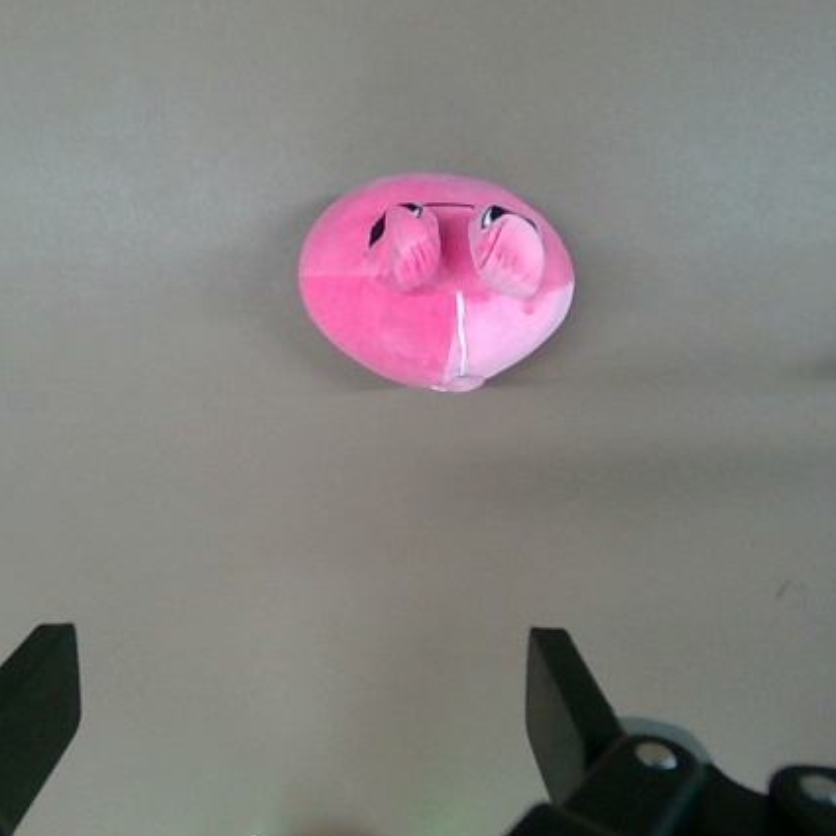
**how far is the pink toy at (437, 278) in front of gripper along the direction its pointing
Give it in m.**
0.314

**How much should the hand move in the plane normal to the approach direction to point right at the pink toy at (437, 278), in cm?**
6.3 to the right and 10.0 up

